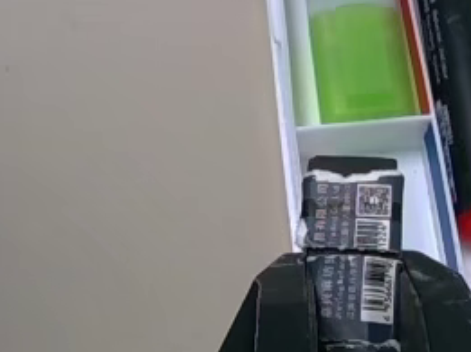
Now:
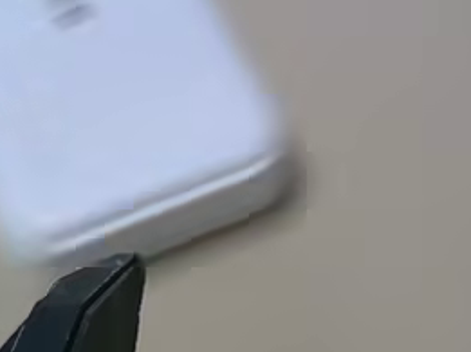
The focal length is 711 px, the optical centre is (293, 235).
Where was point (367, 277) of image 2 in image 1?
out of view
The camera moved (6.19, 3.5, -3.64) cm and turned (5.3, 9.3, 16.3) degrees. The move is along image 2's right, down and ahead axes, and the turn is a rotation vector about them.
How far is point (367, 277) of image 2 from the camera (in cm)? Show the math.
In image 1: out of view, so can't triangulate
Depth: about 21.1 cm
